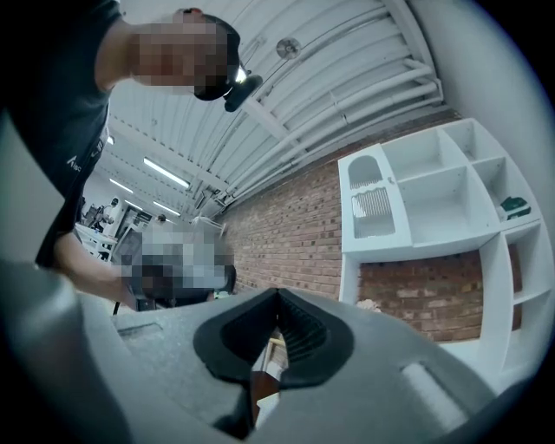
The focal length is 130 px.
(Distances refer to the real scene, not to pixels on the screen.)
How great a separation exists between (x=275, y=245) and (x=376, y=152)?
1.27 metres

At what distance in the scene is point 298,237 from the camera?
128.2 cm

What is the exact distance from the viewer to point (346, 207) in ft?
2.19

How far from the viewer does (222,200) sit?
120.98 inches

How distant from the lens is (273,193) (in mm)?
2027

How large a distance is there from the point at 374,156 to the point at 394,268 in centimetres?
67.9

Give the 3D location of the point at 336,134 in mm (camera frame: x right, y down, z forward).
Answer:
(648, -968, 1249)

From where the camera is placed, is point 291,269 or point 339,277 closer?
point 339,277

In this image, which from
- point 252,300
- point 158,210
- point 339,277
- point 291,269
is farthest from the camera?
point 158,210

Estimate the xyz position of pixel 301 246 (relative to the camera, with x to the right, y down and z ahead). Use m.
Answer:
(0.215, 0.243, 1.201)

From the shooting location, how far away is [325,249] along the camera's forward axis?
3.320 feet

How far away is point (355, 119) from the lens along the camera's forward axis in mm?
989

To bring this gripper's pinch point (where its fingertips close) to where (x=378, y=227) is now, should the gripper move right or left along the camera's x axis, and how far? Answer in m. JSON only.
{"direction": "right", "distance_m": 0.460}

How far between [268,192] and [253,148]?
0.79 metres

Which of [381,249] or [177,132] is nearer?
[381,249]

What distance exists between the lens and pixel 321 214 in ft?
3.92

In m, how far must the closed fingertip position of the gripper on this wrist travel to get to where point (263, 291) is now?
0.01

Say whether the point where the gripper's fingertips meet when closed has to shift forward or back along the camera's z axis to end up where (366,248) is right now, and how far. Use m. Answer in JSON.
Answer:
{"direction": "forward", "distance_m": 0.399}

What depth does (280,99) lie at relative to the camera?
4.193ft

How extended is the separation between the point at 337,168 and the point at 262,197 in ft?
4.43

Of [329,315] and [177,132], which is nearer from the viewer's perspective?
[329,315]

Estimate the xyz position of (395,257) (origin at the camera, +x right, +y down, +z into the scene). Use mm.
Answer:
(594, 190, 524)

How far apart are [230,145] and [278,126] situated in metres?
0.99

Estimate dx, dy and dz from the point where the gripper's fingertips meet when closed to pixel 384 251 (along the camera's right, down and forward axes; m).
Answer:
(0.472, 0.084, 0.368)

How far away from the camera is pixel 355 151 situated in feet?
3.92

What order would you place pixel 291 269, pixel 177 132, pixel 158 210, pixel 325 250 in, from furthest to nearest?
pixel 158 210 > pixel 177 132 > pixel 291 269 > pixel 325 250

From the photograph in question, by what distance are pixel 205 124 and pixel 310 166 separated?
5.943 ft
